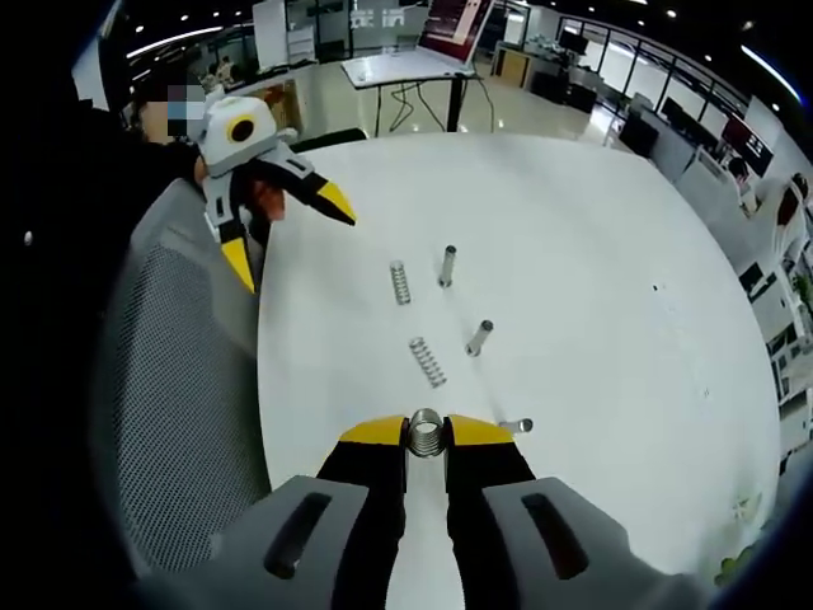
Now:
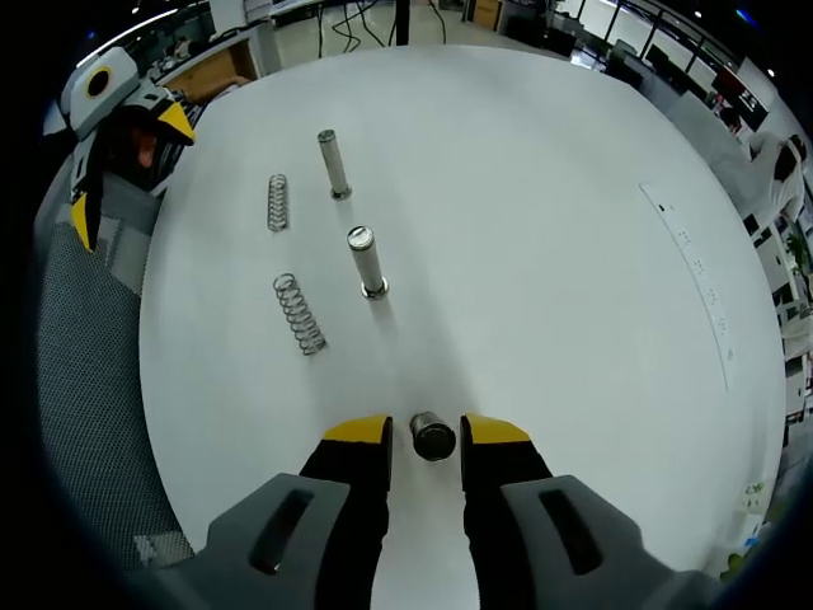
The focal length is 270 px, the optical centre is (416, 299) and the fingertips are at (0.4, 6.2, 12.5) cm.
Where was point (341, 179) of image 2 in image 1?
[448, 274]
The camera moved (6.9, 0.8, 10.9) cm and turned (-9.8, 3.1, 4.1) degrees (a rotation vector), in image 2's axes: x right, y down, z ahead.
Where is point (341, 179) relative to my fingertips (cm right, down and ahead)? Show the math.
Match in image 1: (448, 274)
Lens distortion: too large to triangulate
Depth by eye ≈ 17.6 cm
Right of the camera ≈ -5.5 cm
Down from the camera ≈ -8.7 cm
From the fingertips = (right, down, depth) − fingertips = (-5.5, -8.7, 17.6) − (0.4, 6.2, 12.5) = (-5.9, -14.9, 5.1) cm
Would the fingertips close on that exact spot? no
